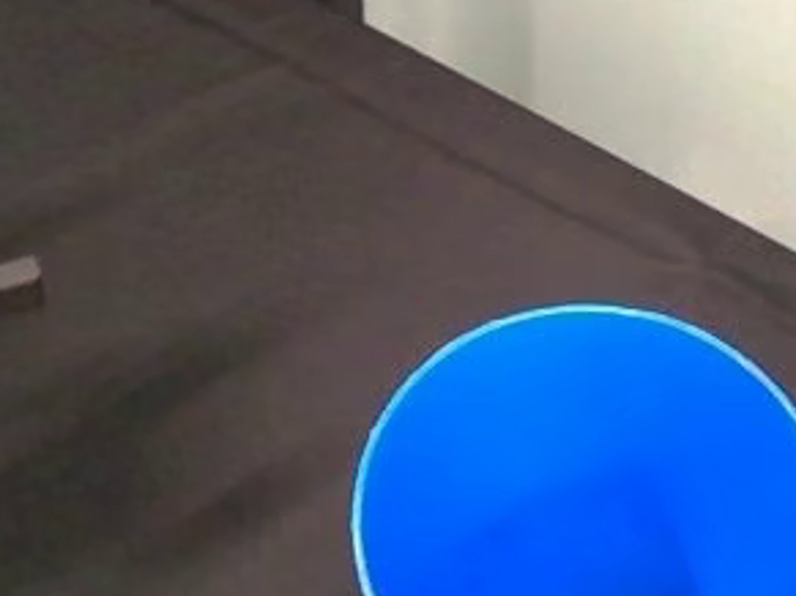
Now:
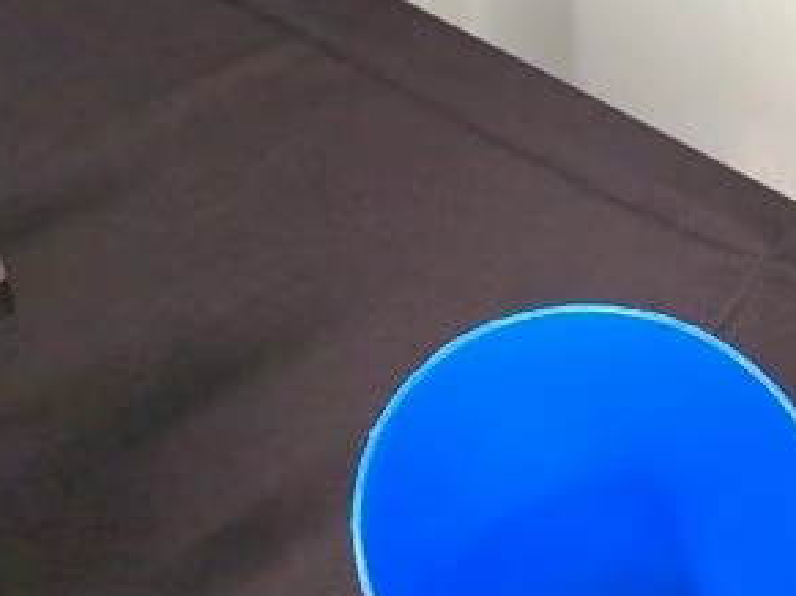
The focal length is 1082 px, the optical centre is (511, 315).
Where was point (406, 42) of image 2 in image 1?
[375, 66]
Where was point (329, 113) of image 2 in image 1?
[307, 132]
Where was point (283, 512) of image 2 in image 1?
[272, 484]
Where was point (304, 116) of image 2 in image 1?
[285, 134]
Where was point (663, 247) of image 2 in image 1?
[609, 255]
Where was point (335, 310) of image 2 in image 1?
[316, 308]
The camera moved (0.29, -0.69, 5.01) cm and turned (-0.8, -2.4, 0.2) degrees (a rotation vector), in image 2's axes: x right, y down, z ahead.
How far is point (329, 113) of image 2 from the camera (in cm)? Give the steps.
In image 1: (307, 132)
Lens distortion: small
With the camera's turn undone = (307, 132) rotated by (0.8, 2.4, -0.2) degrees = (352, 118)
Parallax in x = 352 − 329 = 23 px
Pixels from centre = 352 − 511 = -159 px
Depth = (focal length × move right − pixels from centre × move ahead) / parallax = (1082 × 0.29 − (-159) × 5.01) / 23 = (313.78 − (-796.59)) / 23 = 1110.37 / 23 = 48.3 cm
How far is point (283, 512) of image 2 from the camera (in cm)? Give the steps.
In image 1: (272, 484)
Lens distortion: small
With the camera's turn undone = (272, 484) rotated by (0.8, 2.4, -0.2) degrees = (320, 468)
Parallax in y = 468 − 512 = -44 px
Pixels from centre = 468 − 315 = 153 px
Depth = (focal length × move down − pixels from centre × move ahead) / parallax = (1082 × (-0.69) − 153 × 5.01) / (-44) = (-746.58 − 766.53) / (-44) = -1513.11 / (-44) = 34.4 cm
